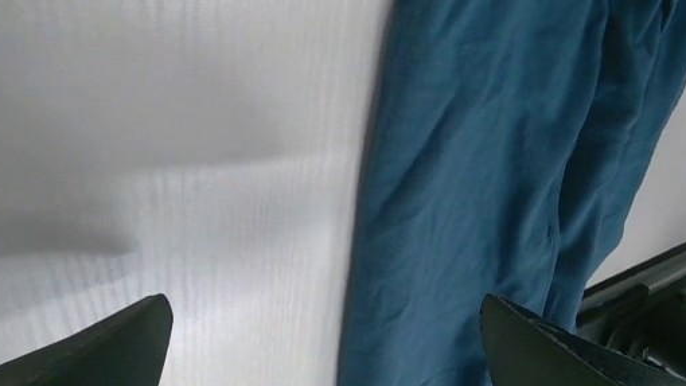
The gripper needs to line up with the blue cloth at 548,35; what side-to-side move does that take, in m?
0.090 metres to the right
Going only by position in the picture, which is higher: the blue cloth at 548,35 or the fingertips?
the blue cloth at 548,35
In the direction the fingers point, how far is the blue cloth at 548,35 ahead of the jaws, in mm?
108 millimetres
